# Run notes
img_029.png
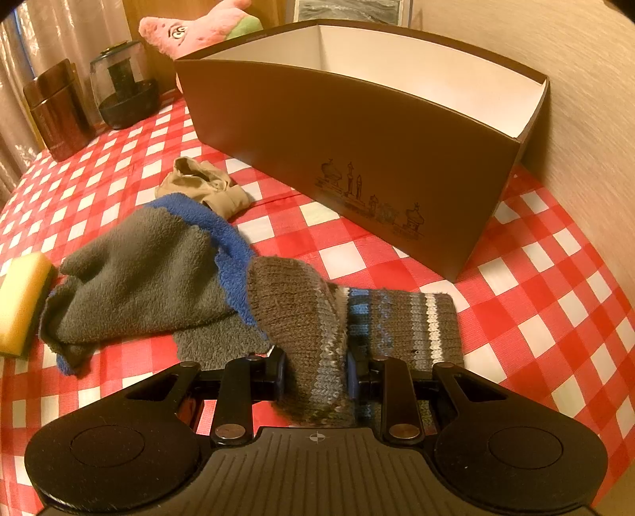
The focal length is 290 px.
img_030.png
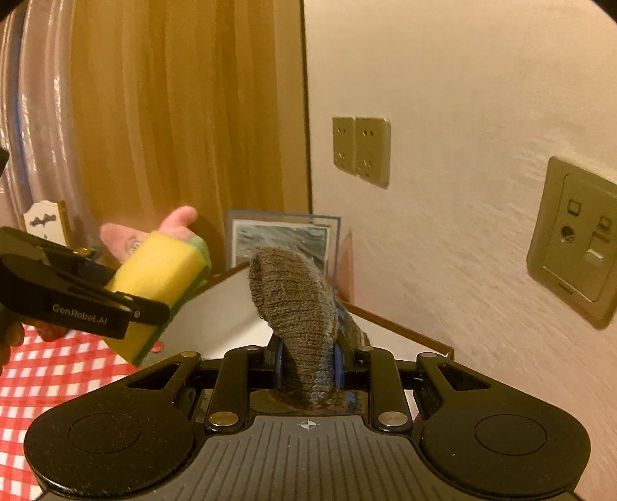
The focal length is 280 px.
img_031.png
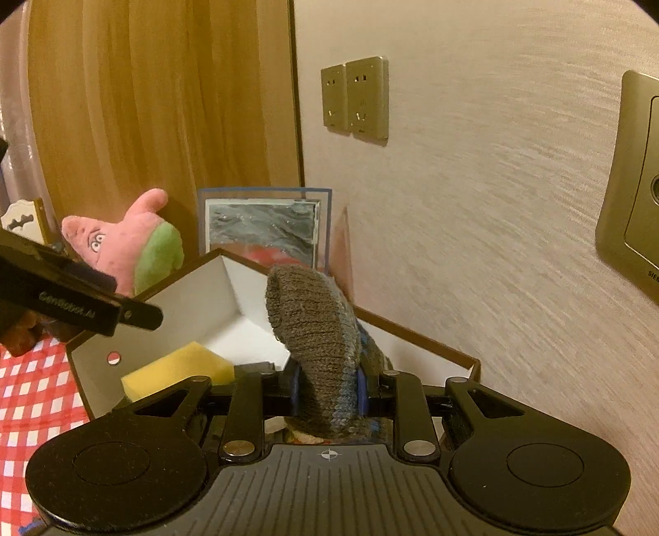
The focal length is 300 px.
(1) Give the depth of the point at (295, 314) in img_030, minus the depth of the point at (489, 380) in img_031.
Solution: -9.1 cm
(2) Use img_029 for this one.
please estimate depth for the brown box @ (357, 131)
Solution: about 16.2 cm
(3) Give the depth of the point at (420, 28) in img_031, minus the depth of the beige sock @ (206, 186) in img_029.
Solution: -8.6 cm
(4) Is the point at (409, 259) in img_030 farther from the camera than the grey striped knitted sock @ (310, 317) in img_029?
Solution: yes
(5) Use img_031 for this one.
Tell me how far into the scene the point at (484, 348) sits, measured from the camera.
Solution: about 20.5 cm
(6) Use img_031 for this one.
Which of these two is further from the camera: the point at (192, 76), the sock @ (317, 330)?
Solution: the point at (192, 76)
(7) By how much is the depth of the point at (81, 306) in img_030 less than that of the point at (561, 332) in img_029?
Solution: 5.3 cm
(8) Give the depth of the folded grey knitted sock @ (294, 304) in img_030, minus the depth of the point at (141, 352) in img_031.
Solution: -21.6 cm
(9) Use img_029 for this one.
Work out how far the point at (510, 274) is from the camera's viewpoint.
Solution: about 19.4 cm
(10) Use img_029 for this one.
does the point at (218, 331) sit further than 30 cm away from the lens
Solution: no
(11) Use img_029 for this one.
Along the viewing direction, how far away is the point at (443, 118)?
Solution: about 11.7 cm
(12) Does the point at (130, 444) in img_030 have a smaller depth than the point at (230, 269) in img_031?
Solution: yes
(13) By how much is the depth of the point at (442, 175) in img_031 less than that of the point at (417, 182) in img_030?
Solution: 8.1 cm
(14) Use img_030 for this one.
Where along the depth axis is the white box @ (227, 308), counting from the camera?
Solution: about 45.6 cm
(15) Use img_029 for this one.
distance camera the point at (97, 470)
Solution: about 3.5 cm
